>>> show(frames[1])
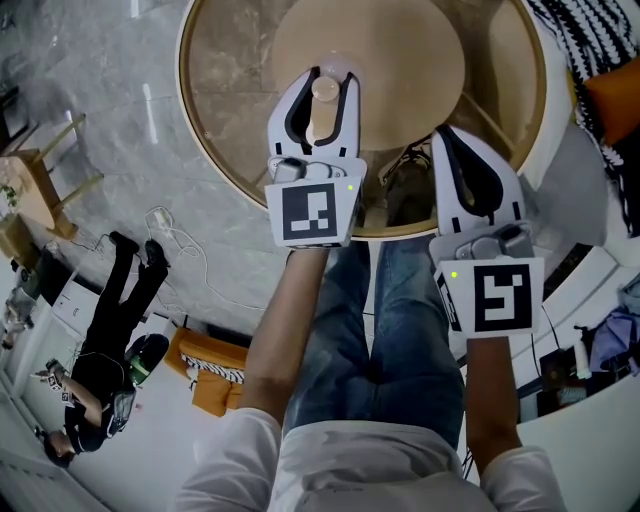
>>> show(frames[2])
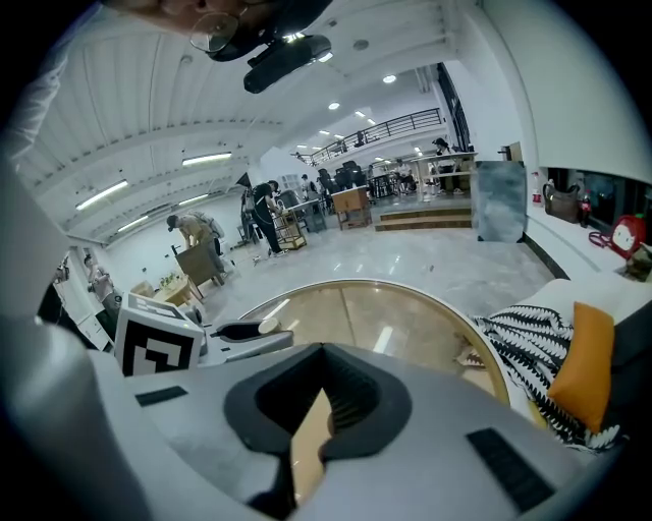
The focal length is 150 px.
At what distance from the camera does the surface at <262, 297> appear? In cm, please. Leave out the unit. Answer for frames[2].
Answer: 144
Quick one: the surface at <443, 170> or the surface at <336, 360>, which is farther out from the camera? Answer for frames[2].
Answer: surface at <443, 170>
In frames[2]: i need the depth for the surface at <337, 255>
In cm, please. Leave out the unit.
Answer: 188
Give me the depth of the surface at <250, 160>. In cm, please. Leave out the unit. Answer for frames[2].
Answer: 360
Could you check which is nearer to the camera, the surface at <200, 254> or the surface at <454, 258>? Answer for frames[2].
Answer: surface at <454, 258>
